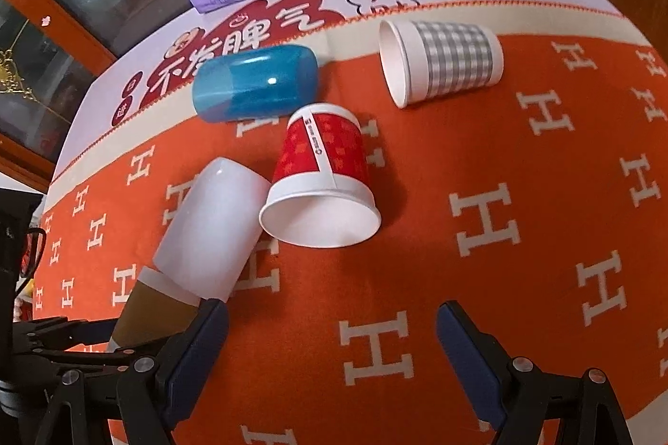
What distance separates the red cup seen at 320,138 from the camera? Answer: Depth: 6.6 in.
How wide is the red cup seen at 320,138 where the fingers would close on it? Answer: roughly 2.3 in
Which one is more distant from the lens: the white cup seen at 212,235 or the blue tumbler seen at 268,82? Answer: The farther one is the blue tumbler.
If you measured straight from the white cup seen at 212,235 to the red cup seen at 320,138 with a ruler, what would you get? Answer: About 3.7 in, straight-line.
